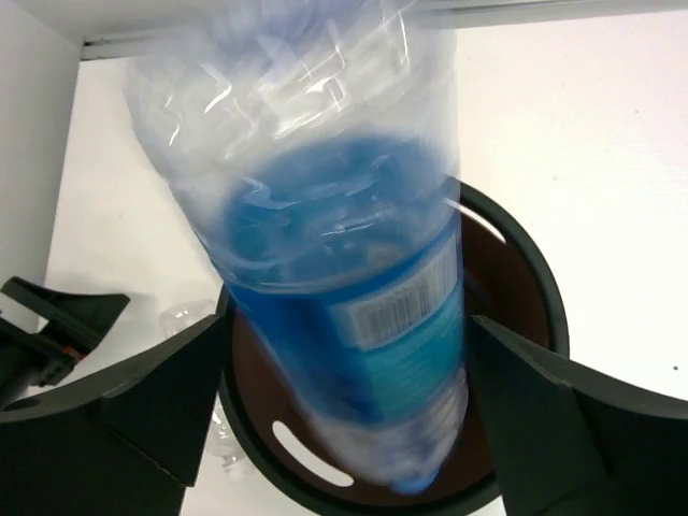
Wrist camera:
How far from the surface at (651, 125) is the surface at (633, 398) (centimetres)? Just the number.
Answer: 45.7
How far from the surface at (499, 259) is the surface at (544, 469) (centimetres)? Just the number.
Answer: 17.5
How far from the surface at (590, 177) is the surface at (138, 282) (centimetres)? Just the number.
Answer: 56.7
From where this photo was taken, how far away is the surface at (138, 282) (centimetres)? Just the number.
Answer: 57.4
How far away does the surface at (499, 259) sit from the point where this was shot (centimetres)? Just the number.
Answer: 25.2
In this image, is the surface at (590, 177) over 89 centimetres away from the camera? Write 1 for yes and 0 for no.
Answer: 0
